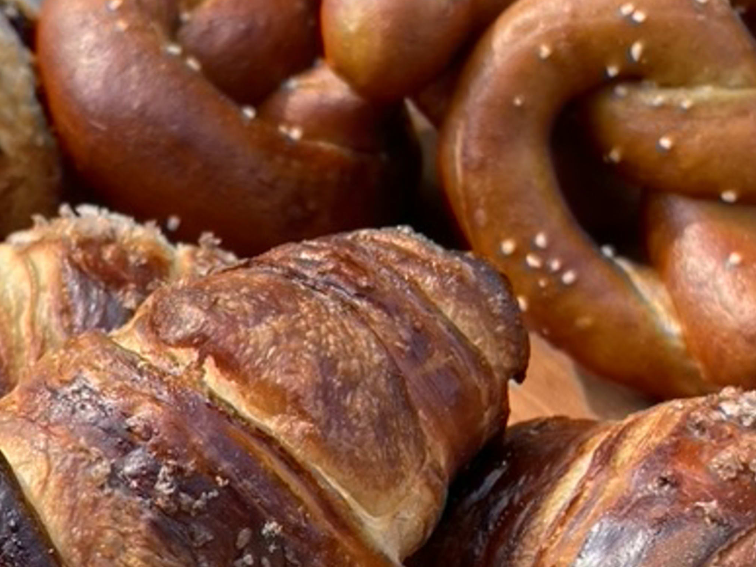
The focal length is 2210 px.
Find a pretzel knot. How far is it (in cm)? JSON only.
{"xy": [214, 103], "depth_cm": 50.3}
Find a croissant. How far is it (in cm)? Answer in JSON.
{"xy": [114, 557], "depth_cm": 36.6}
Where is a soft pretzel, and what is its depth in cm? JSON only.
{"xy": [683, 227], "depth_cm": 48.8}
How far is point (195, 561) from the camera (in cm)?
36.8
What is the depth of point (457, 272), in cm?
40.5
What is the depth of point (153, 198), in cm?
50.7
